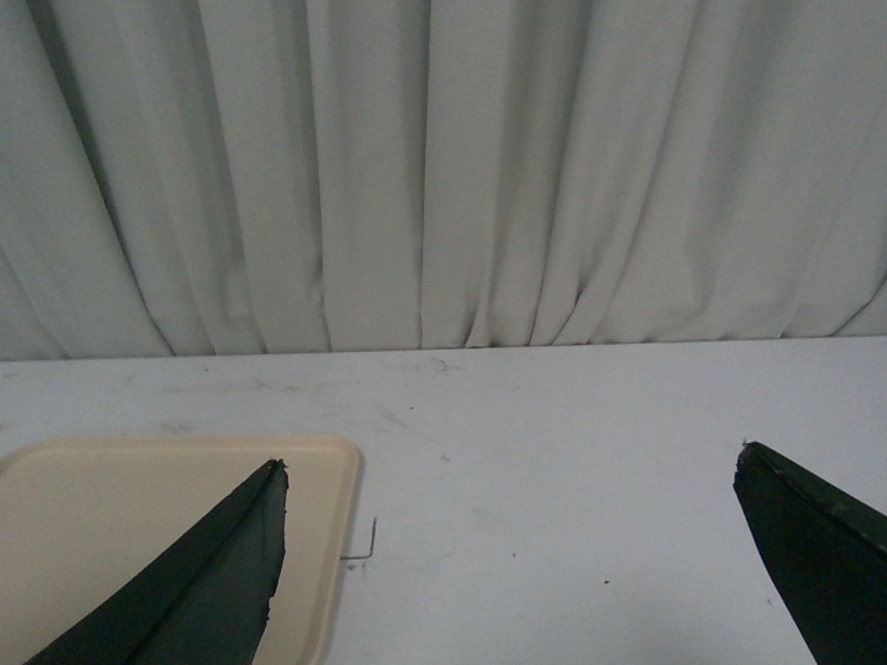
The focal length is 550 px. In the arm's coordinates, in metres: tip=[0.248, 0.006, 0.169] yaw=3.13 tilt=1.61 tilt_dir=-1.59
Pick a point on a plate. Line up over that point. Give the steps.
Plate: pixel (126, 532)
Going straight down, the gripper lands: below the picture
Error right in the picture ≈ -0.253 m
Error up in the picture ≈ 0.221 m
Picture right, in the arm's axes = (cos(yaw), sin(yaw)) = (cos(3.13), sin(3.13)) = (-1.000, 0.012)
Picture up, in the arm's axes = (-sin(yaw), cos(yaw)) = (-0.012, -1.000)
Move = error right * picture right + error up * picture up = -0.253 * (-1.000, 0.012) + 0.221 * (-0.012, -1.000) = (0.250, -0.224) m
Target = tip + move = (0.248, 0.006) + (0.250, -0.224) = (0.498, -0.218) m
Length of the move = sqrt(0.250^2 + (-0.224)^2) = 0.336 m
Already lined up (within 0.02 m)? 0.336 >= 0.02, so no
